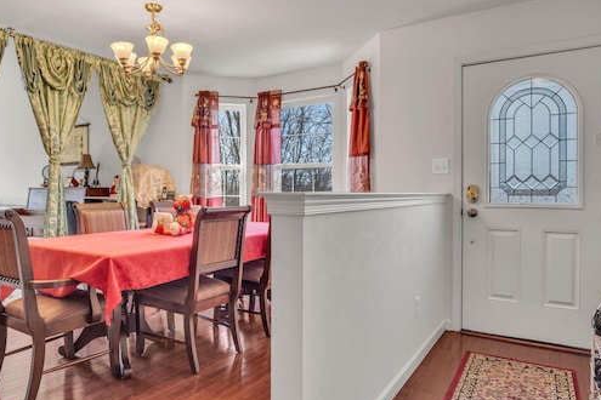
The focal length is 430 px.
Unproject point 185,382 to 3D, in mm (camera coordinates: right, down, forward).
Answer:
(-629, 991, 2298)

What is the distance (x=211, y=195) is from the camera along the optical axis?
192 inches

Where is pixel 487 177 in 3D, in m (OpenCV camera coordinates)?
(1.37, -0.17, 3.27)

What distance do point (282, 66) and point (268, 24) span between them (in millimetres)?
1195

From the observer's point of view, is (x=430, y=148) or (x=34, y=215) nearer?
(x=430, y=148)

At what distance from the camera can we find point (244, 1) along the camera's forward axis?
120 inches

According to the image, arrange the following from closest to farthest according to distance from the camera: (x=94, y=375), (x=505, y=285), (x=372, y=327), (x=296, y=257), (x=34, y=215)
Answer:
(x=296, y=257), (x=372, y=327), (x=94, y=375), (x=505, y=285), (x=34, y=215)

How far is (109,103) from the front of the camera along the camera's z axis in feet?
14.4

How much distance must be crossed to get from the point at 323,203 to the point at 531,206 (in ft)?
7.41

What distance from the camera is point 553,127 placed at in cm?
308

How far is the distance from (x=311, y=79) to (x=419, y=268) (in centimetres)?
289

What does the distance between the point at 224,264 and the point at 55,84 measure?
2.60m

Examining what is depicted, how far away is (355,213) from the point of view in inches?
68.7

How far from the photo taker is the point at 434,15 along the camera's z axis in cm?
335

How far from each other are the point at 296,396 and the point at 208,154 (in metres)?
3.73

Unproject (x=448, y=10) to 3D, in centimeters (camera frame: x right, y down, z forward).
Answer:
(110, -143, 327)

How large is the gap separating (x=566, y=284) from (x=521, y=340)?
498 mm

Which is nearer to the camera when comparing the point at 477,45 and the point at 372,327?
the point at 372,327

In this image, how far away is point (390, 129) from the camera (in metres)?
3.66

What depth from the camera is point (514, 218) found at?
3.19m

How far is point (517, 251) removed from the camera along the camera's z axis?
10.5 ft

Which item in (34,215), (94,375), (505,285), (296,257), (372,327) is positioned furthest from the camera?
(34,215)
